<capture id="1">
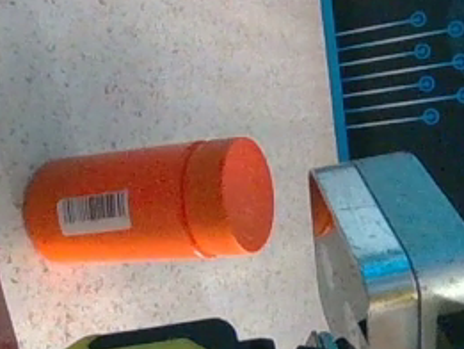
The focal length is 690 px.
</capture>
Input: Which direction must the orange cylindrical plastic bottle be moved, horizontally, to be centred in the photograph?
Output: right
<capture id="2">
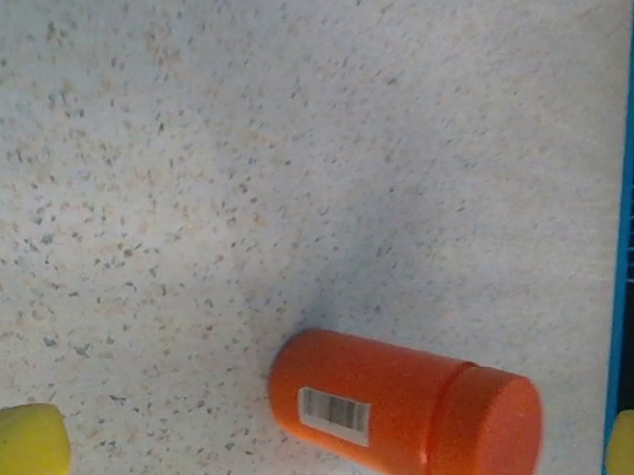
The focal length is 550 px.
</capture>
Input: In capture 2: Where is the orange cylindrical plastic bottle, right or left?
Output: right
